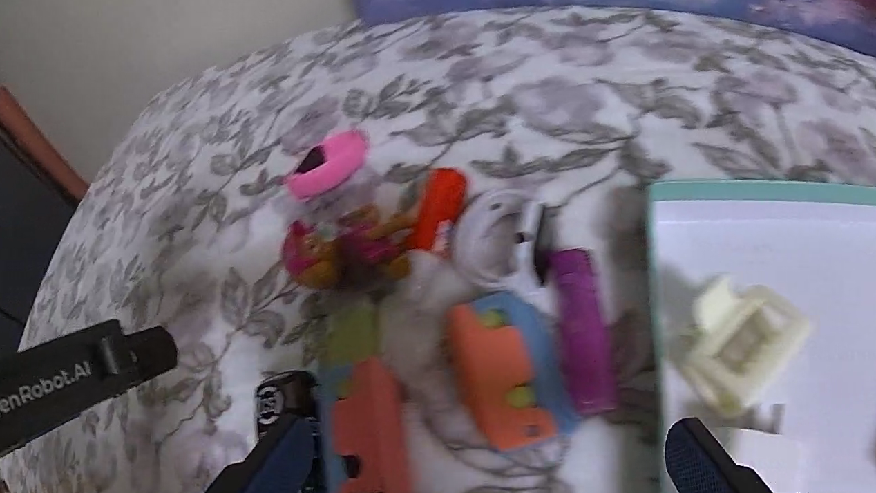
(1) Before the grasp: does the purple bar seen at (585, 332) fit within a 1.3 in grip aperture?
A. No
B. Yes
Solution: B.
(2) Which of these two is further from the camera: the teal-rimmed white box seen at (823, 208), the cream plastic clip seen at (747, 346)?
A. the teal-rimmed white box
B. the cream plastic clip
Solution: A.
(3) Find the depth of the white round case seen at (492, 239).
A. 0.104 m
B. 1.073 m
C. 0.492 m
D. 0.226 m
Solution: D.
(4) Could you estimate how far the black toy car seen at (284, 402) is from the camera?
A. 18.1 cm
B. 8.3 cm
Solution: A.
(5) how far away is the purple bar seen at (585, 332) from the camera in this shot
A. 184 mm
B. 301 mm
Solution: A.
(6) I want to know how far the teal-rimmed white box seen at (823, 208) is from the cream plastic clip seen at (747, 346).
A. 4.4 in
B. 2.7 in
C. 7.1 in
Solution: A.
